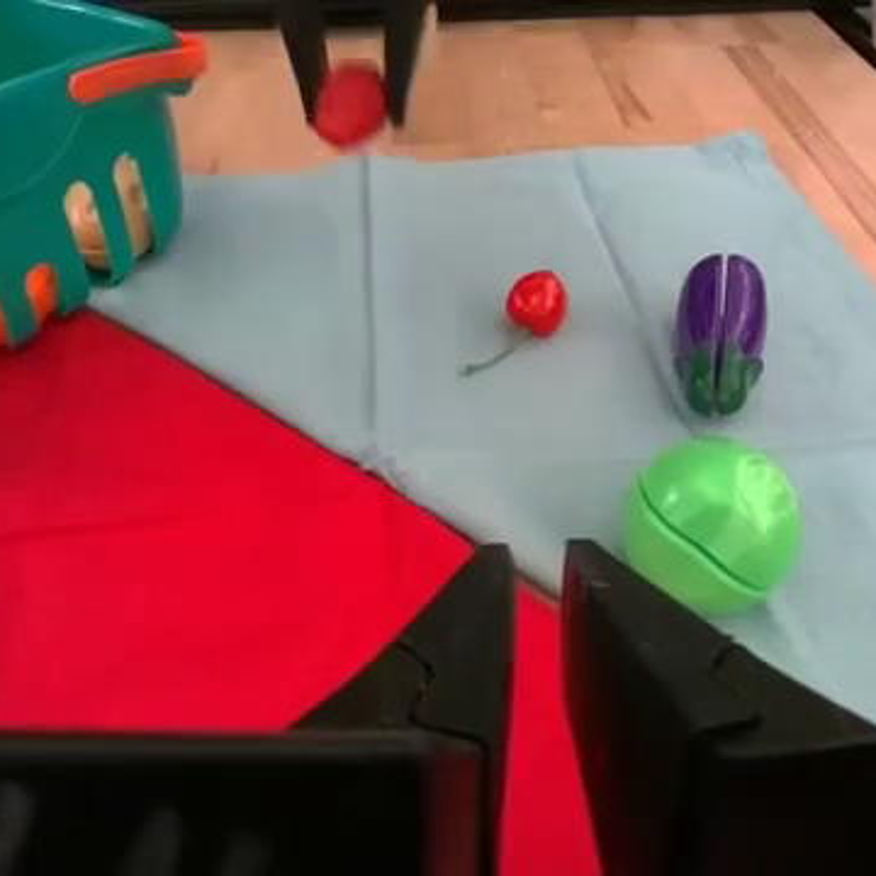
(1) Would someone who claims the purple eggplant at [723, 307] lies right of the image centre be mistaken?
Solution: no
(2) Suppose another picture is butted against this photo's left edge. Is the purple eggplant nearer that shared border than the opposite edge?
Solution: no
